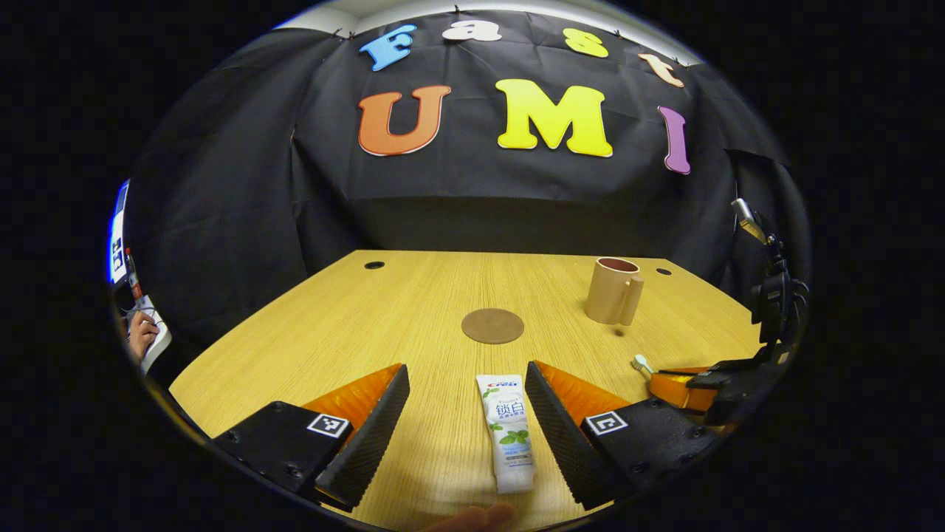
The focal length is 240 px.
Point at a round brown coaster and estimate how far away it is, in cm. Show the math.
Position in the image: (492, 326)
Opposite edges: (461, 326), (524, 326)
Size in the image = 524 - 461 = 63 px
Physical size ≈ 8.8 cm
Distance from the camera = focal length × physical size / size in the image = 240 × 8.8 / 63 = 33.5 cm
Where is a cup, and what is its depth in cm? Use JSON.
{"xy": [614, 290], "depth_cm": 29.0}
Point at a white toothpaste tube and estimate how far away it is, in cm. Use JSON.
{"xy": [507, 432], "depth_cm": 14.9}
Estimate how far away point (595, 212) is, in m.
0.592
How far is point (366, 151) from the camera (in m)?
0.542
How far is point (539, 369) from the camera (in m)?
0.130
